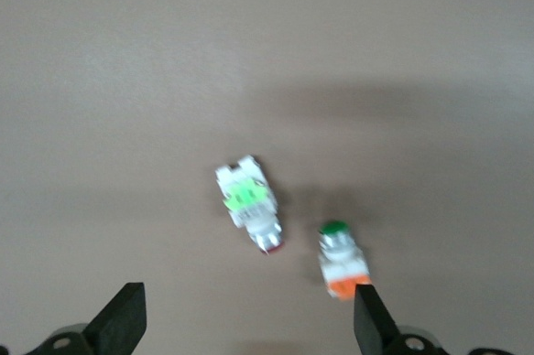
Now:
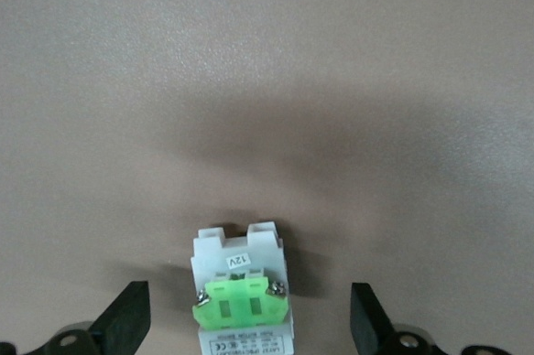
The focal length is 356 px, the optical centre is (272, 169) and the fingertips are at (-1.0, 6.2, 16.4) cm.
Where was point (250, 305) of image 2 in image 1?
[248, 193]
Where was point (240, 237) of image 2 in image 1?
[238, 166]
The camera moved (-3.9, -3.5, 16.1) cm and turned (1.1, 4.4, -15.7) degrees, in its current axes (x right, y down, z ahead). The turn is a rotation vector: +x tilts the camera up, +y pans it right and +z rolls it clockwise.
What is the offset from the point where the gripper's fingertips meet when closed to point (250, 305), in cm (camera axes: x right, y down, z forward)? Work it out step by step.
Match in image 1: (248, 193)
Lens distortion: small
Corrected for the turn = (248, 193) rotated by (-1.1, -4.4, 15.7) degrees = (214, 189)
Disparity in y = 189 - 305 = -116 px
Pixels from centre = 189 - 169 = 20 px
Depth = (focal length * move down - pixels from centre * move ahead) / disparity = (356 * (-3.5) - 20 * 16.1) / (-116) = (-1246 - 322) / (-116) = -1568 / (-116) = 13.5 cm
Right of the camera = (x - centre x) * depth / focal length = (250 - 272) * 13.5 / 356 = -0.8 cm
Down from the camera = (y - centre y) * depth / focal length = (305 - 169) * 13.5 / 356 = 5.2 cm
From the fingertips = (right, down, depth) - fingertips = (-0.8, 5.2, 13.5) - (-1.0, 6.2, 16.4) = (0.2, -1.0, -2.9) cm
Would the fingertips close on that exact spot? maybe
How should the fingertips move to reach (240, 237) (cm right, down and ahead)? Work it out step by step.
Match in image 1: (238, 166)
Lens distortion: small
Corrected for the turn = (238, 166) rotated by (-1.1, -4.4, 15.7) degrees = (212, 160)
Disparity in y = 160 - 237 = -77 px
Pixels from centre = 160 - 169 = -9 px
Depth = (focal length * move down - pixels from centre * move ahead) / disparity = (356 * (-3.5) - (-9) * 16.1) / (-77) = (-1246 - (-144.9)) / (-77) = -1101.1 / (-77) = 14.3 cm
Right of the camera = (x - centre x) * depth / focal length = (240 - 272) * 14.3 / 356 = -1.3 cm
Down from the camera = (y - centre y) * depth / focal length = (237 - 169) * 14.3 / 356 = 2.7 cm
From the fingertips = (right, down, depth) - fingertips = (-1.3, 2.7, 14.3) - (-1.0, 6.2, 16.4) = (-0.3, -3.5, -2.1) cm
Would the fingertips close on that exact spot? no
